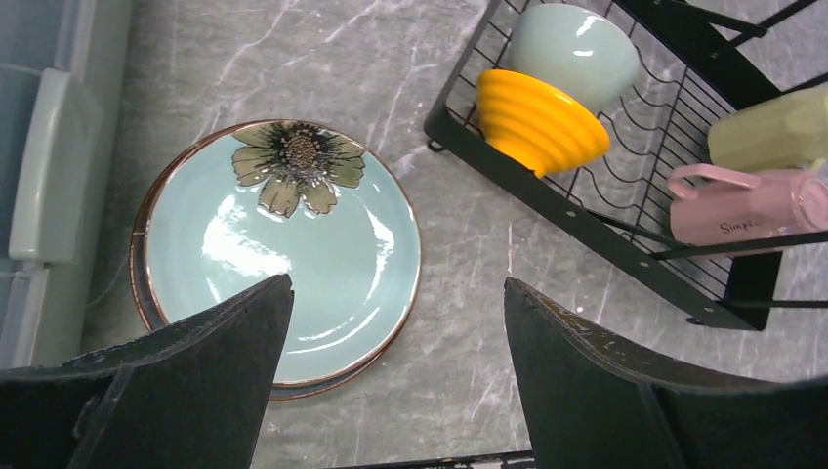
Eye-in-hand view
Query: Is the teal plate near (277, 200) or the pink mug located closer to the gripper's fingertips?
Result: the teal plate
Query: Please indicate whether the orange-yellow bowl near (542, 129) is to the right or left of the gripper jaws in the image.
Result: right
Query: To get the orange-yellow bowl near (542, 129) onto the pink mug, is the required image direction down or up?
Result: down
